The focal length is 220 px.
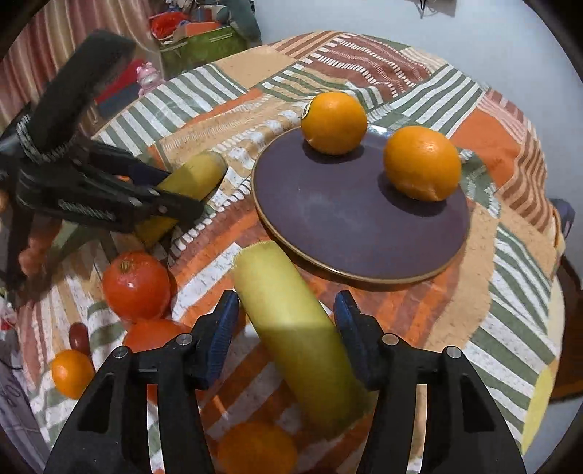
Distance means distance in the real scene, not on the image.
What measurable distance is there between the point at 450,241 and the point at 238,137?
0.802 ft

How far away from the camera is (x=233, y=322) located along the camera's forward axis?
10.2cm

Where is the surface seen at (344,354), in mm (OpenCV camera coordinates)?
(27, 50, 90)

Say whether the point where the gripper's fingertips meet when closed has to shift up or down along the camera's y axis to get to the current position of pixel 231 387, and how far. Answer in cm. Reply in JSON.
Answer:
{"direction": "down", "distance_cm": 4.3}

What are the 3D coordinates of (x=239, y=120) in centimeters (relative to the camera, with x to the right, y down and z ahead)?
(-6.1, -16.5, 27.1)

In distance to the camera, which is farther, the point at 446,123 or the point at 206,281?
the point at 446,123

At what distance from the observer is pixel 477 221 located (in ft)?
0.508

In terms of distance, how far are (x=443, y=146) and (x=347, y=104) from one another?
0.089 meters

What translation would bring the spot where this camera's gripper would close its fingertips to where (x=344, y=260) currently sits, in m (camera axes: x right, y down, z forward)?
(0.036, -0.025, 0.007)

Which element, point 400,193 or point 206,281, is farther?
point 400,193

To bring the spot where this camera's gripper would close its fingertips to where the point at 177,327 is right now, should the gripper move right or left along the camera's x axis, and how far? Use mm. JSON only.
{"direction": "left", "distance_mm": 56}

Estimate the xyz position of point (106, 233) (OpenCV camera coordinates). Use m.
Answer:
(-0.147, -0.007, 0.143)

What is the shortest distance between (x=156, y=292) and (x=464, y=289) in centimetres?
20.1

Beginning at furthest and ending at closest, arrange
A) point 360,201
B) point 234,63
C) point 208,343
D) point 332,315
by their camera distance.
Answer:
point 234,63 → point 360,201 → point 332,315 → point 208,343

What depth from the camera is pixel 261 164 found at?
188 millimetres

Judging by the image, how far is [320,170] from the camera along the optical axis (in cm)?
19.4

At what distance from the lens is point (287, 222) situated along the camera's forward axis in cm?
15.7

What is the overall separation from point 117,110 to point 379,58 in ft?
3.230

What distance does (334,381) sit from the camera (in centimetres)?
8.0

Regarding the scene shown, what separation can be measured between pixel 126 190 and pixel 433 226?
0.710 feet

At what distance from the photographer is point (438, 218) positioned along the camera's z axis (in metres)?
0.155

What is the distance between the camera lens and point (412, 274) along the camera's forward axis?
4.86 inches

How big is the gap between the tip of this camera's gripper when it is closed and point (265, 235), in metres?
0.054

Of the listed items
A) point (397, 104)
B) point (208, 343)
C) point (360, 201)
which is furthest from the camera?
point (397, 104)

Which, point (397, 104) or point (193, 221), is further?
point (397, 104)

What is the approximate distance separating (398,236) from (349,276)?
5.7 centimetres

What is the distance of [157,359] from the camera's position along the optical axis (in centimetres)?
6.6
